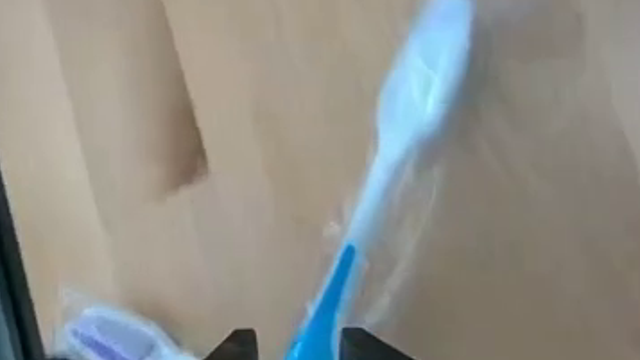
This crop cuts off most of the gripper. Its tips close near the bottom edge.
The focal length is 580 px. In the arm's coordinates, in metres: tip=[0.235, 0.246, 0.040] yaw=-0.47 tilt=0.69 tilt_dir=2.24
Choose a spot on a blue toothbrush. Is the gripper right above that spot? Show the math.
Blue toothbrush: at (380, 180)
Where the gripper would land: (380, 317)
Gap right in the image ≈ 0.000 m
Gap up in the image ≈ 0.034 m
Image right, in the arm's axes = (cos(yaw), sin(yaw)) = (cos(-0.47), sin(-0.47)) = (0.892, -0.453)
Image up, in the arm's axes = (-sin(yaw), cos(yaw)) = (0.453, 0.892)
Move = gap right * image right + gap up * image up = 0.000 * (0.892, -0.453) + 0.034 * (0.453, 0.892) = (0.015, 0.030) m
New position = tip + move = (0.235, 0.246) + (0.015, 0.030) = (0.250, 0.276) m
Distance to move = sqrt(0.015^2 + 0.030^2) = 0.034 m
Lined up (within 0.02 m)? 0.034 >= 0.02, so no
